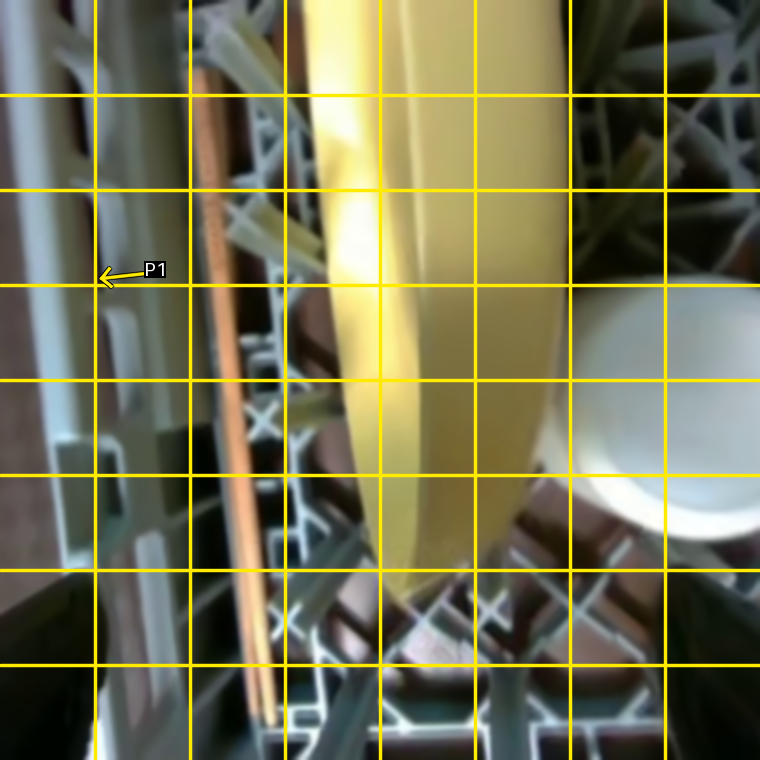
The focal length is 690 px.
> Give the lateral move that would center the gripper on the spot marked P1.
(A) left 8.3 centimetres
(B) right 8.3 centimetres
A
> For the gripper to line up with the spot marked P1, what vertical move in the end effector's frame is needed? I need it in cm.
up 1.1 centimetres
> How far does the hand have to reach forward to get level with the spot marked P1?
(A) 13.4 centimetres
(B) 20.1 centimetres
A
